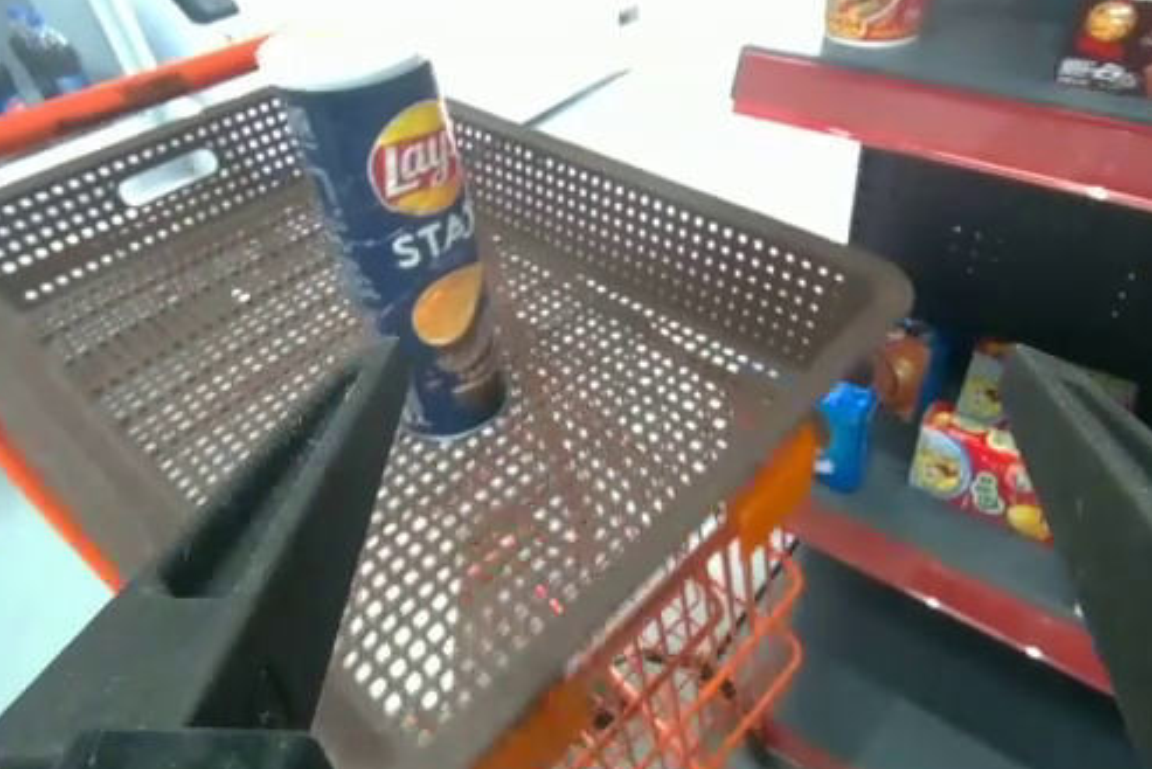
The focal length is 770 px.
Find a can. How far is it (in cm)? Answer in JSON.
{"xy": [365, 106], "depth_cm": 28.5}
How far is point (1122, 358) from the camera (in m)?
0.691
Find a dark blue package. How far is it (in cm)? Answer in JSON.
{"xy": [854, 424], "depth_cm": 69.7}
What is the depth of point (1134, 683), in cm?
9.2
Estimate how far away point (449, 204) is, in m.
0.334
